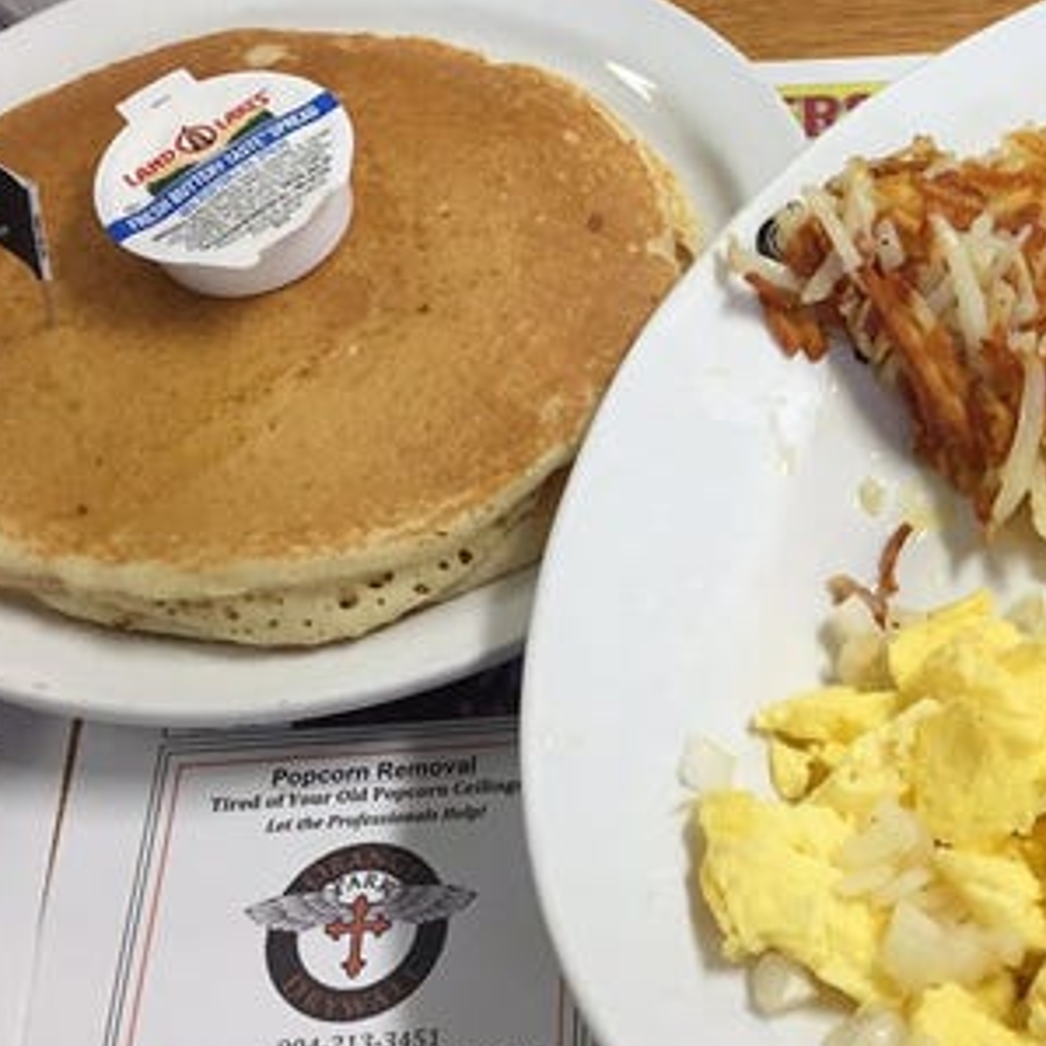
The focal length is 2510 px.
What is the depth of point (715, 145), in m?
0.55
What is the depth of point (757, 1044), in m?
0.41
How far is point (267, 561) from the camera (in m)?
0.46
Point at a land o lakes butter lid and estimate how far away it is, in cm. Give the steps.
Location: (229, 180)
Endpoints: (92, 190), (348, 169)
Span in the image = √((348 - 92)² + (190 - 169)²) = 257 px
Physical span ≈ 5.0 cm
Distance from the camera = focal length × physical span / span in the image = 2510 × 5.0 / 257 = 48.8 cm
